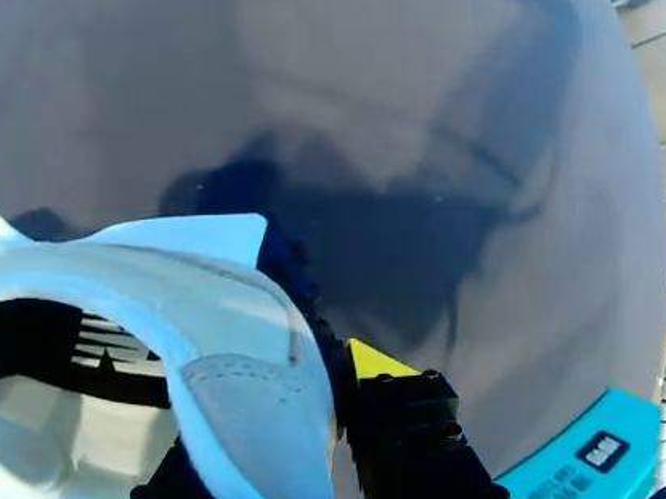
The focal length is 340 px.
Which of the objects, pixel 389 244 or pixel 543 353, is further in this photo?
pixel 543 353

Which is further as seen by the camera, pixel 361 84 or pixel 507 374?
pixel 507 374

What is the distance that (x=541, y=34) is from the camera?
26.1 cm

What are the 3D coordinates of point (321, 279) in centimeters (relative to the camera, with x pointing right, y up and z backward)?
(-0.7, -2.0, -22.4)

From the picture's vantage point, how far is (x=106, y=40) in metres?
0.173

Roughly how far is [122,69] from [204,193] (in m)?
0.112

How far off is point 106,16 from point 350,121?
0.211 metres

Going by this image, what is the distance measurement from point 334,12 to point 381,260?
18.9 centimetres

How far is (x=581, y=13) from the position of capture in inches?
11.12

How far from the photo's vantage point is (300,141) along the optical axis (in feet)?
0.701

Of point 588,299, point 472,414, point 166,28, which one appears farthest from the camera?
point 588,299

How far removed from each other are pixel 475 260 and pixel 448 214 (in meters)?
0.045

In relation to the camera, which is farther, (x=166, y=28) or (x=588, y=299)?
(x=588, y=299)

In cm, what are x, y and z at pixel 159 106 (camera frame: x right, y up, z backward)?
(-11.5, 9.2, -19.0)

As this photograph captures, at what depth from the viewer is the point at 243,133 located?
20.5cm

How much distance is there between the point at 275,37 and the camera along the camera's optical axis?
7.99 inches

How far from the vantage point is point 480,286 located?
0.833 ft

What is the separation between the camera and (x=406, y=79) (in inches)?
8.96

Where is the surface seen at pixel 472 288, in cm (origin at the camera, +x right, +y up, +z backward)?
(11.0, -3.2, -25.2)

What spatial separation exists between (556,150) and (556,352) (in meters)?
0.203

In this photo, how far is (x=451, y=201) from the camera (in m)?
0.242

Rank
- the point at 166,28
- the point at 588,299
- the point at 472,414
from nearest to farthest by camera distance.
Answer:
1. the point at 166,28
2. the point at 472,414
3. the point at 588,299

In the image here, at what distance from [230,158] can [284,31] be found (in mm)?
102
